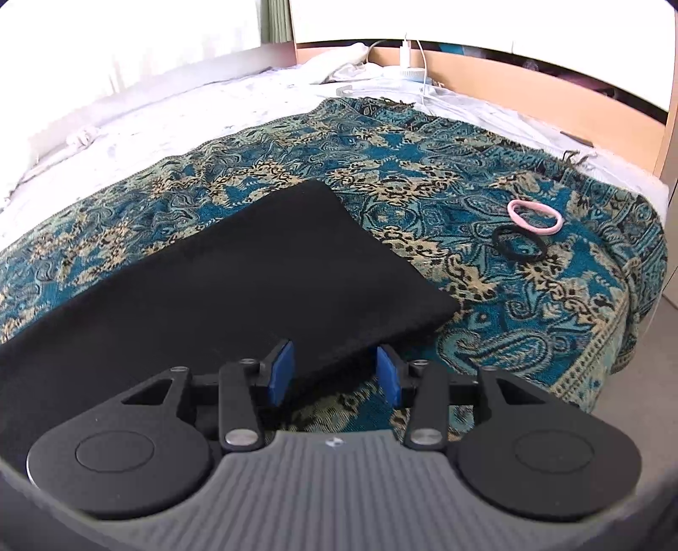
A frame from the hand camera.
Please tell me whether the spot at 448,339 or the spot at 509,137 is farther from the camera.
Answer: the spot at 509,137
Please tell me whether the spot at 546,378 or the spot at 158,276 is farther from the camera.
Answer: the spot at 158,276
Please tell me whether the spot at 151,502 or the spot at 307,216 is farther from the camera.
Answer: the spot at 307,216
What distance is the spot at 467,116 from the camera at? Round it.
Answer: 50 cm
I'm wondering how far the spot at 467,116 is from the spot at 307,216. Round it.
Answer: 43 cm
